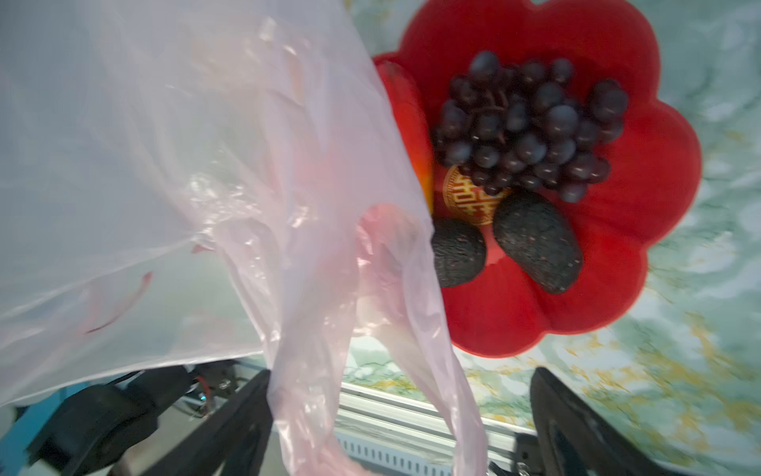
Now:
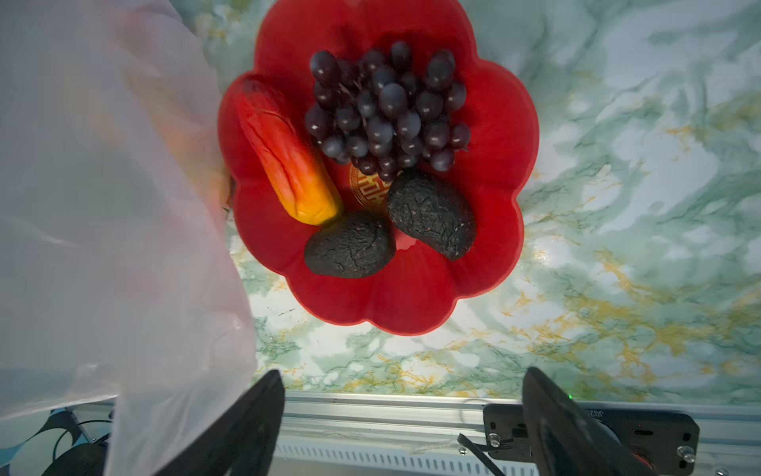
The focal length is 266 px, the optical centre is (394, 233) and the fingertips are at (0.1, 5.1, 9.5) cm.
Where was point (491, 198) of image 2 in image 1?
[609, 241]
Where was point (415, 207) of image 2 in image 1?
[534, 233]
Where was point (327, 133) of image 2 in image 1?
[460, 135]
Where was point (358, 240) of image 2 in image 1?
[458, 251]
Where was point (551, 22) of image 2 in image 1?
[715, 75]
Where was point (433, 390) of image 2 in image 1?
[470, 407]
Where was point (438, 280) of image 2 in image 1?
[526, 309]
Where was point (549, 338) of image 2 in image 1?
[609, 385]
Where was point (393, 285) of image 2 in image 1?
[473, 302]
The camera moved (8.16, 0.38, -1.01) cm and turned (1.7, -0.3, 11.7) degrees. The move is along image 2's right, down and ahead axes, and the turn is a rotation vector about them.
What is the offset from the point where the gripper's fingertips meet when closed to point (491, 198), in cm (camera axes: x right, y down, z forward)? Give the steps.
Same point in image 1: (609, 241)
Lens distortion: small
With the camera's turn undone = (609, 241) rotated by (-1.7, 0.3, -11.7) degrees = (609, 205)
Shift in x = 609 - 491 = 118 px
Pixels from centre = 609 - 394 = 215 px
Depth = (focal length · move right - pixels from centre · move ahead) / shift = (266 · 8.16 - 215 · (-1.01)) / 118 = (2170.56 - (-217.15)) / 118 = 2387.71 / 118 = 20.2 cm
Right of the camera ≈ 7.3 cm
Down from the camera ≈ -2.5 cm
Offset = (right, down, depth) - fingertips = (7.3, -2.5, 20.2) - (0.1, 5.1, 9.5) = (7.2, -7.6, 10.7) cm
Between the fingers? no
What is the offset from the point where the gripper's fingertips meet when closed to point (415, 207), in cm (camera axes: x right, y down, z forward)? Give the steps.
Same point in image 1: (534, 233)
Lens distortion: small
With the camera's turn undone = (534, 233) rotated by (-1.7, 0.3, -11.7) degrees = (533, 212)
Shift in x = 533 - 415 = 118 px
Pixels from centre = 533 - 394 = 139 px
Depth = (focal length · move right - pixels from centre · move ahead) / shift = (266 · 8.16 - 139 · (-1.01)) / 118 = (2170.56 - (-140.39)) / 118 = 2310.95 / 118 = 19.6 cm
Right of the camera = (x - centre x) · depth / focal length = (415 - 394) · 19.6 / 266 = 1.5 cm
Down from the camera = (y - centre y) · depth / focal length = (207 - 233) · 19.6 / 266 = -1.9 cm
Offset = (right, down, depth) - fingertips = (1.5, -1.9, 19.6) - (0.1, 5.1, 9.5) = (1.4, -7.0, 10.1) cm
Between the fingers? no
